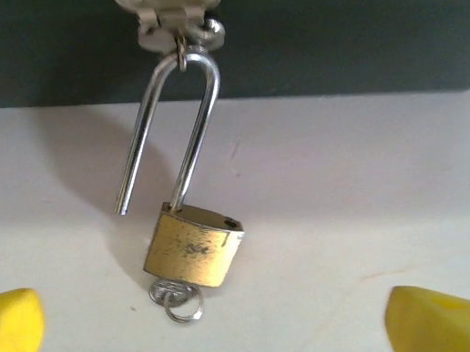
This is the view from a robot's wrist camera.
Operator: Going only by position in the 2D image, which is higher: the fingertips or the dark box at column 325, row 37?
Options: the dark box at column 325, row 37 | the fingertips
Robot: the dark box at column 325, row 37
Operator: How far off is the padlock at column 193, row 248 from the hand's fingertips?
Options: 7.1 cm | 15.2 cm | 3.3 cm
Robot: 3.3 cm
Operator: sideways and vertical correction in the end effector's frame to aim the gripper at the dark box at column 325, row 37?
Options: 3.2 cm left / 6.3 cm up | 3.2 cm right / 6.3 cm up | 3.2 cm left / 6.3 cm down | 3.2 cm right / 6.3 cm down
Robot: 3.2 cm right / 6.3 cm up
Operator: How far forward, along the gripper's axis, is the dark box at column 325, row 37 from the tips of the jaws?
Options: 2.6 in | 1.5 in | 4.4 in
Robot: 1.5 in
